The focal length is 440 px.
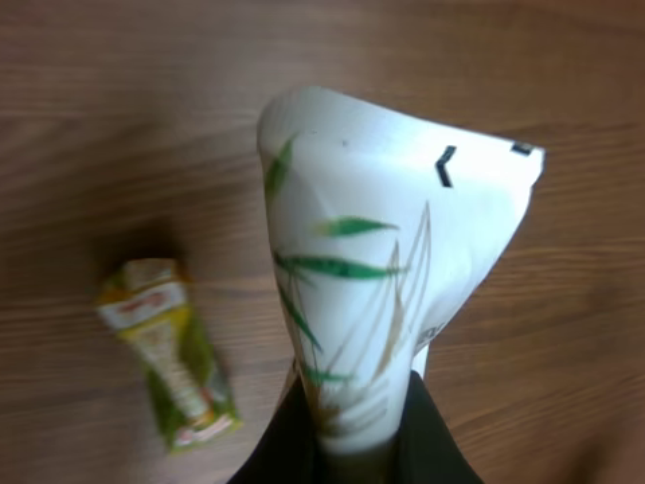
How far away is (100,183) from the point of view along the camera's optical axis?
30.9 cm

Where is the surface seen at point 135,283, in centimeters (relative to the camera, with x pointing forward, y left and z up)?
(29.0, 12.2, -2.7)

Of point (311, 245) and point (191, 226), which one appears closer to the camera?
point (311, 245)

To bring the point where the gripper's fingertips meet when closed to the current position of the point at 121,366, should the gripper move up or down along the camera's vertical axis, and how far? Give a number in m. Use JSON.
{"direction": "down", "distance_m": 0.059}

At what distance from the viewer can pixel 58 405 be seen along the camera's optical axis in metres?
0.326

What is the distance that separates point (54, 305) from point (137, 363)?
71 mm

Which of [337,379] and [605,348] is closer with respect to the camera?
[337,379]

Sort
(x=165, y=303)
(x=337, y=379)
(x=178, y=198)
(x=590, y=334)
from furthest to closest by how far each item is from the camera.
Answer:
(x=590, y=334)
(x=178, y=198)
(x=165, y=303)
(x=337, y=379)

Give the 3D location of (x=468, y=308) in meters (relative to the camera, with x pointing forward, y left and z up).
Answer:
(0.410, -0.139, -0.063)

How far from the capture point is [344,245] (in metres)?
0.071

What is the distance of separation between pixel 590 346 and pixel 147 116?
488mm

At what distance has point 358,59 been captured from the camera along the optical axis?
0.341 m

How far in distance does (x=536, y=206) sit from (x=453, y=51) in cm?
16.6

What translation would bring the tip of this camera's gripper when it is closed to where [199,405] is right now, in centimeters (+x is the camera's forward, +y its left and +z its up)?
(20.4, 8.7, -7.7)

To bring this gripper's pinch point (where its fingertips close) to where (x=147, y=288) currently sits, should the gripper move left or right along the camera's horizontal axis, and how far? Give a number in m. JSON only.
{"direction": "left", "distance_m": 0.117}

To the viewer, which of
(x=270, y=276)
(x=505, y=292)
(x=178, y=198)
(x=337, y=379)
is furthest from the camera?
(x=505, y=292)

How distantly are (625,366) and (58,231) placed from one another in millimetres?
580

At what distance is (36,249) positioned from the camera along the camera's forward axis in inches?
12.03

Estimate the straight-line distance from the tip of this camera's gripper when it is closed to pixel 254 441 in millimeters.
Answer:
316

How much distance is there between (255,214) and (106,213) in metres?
0.104

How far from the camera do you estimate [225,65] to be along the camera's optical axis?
31.7 centimetres

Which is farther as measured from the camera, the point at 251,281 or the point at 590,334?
the point at 590,334

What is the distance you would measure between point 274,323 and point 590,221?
33.4cm

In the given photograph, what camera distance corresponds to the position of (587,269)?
0.443 m

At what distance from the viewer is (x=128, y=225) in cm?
31.8

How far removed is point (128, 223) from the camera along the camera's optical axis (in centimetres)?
31.8

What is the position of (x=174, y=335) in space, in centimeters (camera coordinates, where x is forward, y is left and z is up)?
(28.9, 9.6, -6.1)
